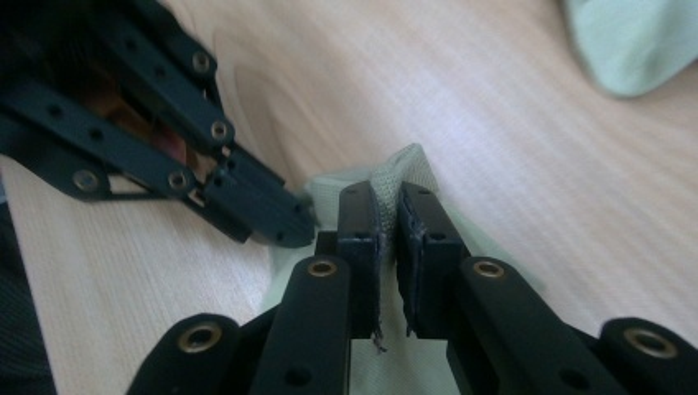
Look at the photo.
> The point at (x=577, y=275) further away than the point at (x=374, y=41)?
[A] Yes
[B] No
B
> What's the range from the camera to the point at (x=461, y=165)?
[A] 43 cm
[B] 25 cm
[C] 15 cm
C
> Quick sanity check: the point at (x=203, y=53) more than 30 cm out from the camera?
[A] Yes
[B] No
B
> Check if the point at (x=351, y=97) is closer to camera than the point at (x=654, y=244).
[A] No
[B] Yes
A
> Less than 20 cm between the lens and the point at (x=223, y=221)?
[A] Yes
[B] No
A
